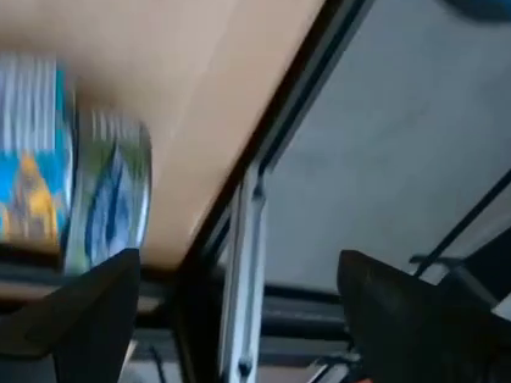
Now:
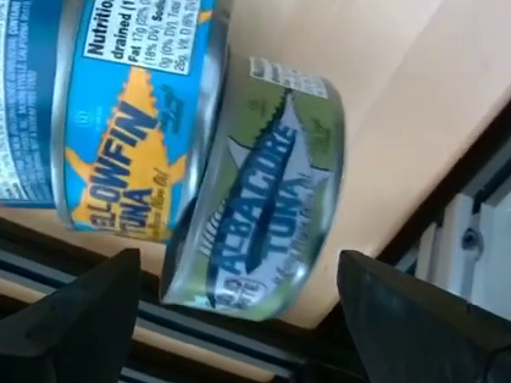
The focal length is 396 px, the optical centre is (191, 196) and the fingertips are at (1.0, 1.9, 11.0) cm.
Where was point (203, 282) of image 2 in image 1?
[84, 256]
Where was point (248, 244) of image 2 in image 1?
[105, 230]
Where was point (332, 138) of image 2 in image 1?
[143, 162]
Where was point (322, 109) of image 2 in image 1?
[137, 146]
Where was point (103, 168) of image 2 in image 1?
[15, 211]
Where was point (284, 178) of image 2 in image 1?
[119, 191]
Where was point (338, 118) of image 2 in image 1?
[147, 149]
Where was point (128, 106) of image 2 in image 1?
[24, 175]
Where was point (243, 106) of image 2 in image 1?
[90, 156]
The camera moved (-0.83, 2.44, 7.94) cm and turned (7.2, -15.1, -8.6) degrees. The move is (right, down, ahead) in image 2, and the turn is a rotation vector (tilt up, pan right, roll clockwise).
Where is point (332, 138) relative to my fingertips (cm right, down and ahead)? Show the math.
In image 1: (143, 162)
Lens distortion: small
Without the rotation = (143, 162) rotated by (-7.2, 15.1, 8.6) degrees = (250, 213)
Disparity in x = 250 - 332 = -82 px
Pixels from centre = 250 - 191 = 59 px
Depth = (focal length * move right - pixels from centre * move ahead) / disparity = (396 * (-0.83) - 59 * 7.94) / (-82) = (-328.68 - 468.46) / (-82) = -797.14 / (-82) = 9.7 cm
Right of the camera = (x - centre x) * depth / focal length = (332 - 191) * 9.7 / 396 = 3.5 cm
Down from the camera = (y - centre y) * depth / focal length = (138 - 196) * 9.7 / 396 = -1.4 cm
From the fingertips = (right, down, depth) - fingertips = (3.5, -1.4, 9.7) - (1.0, 1.9, 11.0) = (2.5, -3.3, -1.3) cm
Between the fingers? no
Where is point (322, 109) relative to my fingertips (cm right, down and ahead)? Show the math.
In image 1: (137, 146)
Lens distortion: small
Without the rotation = (137, 146) rotated by (-7.2, 15.1, 8.6) degrees = (246, 197)
Disparity in y = 197 - 109 = 88 px
Pixels from centre = 197 - 196 = 1 px
Depth = (focal length * move down - pixels from centre * move ahead) / disparity = (396 * 2.44 - 1 * 7.94) / 88 = (966.24 - 7.94) / 88 = 958.3 / 88 = 10.9 cm
Right of the camera = (x - centre x) * depth / focal length = (322 - 191) * 10.9 / 396 = 3.6 cm
Down from the camera = (y - centre y) * depth / focal length = (109 - 196) * 10.9 / 396 = -2.4 cm
From the fingertips = (right, down, depth) - fingertips = (3.6, -2.4, 10.9) - (1.0, 1.9, 11.0) = (2.6, -4.3, -0.1) cm
Between the fingers? no
